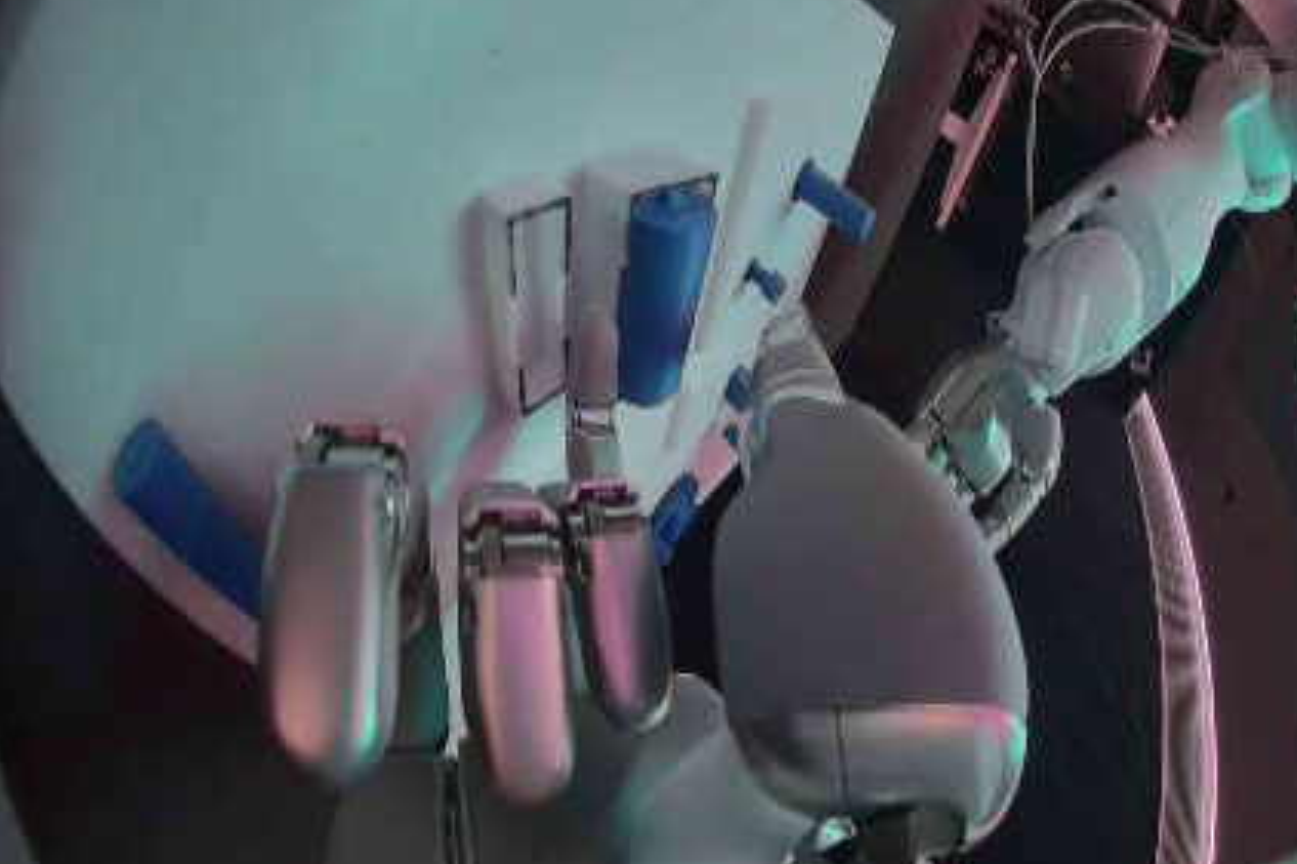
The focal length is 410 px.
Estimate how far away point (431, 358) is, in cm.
9.8
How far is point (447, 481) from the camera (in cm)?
12.4
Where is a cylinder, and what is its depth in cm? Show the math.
Position in the image: (665, 281)
Endpoints: (618, 283), (698, 295)
Size in pixels = √((698 - 618)² + (295 - 283)²) = 81 px
Physical size ≈ 2.4 cm
Depth = focal length × physical size / size in pixels = 410 × 2.4 / 81 = 12.1 cm
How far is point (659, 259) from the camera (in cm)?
10.9
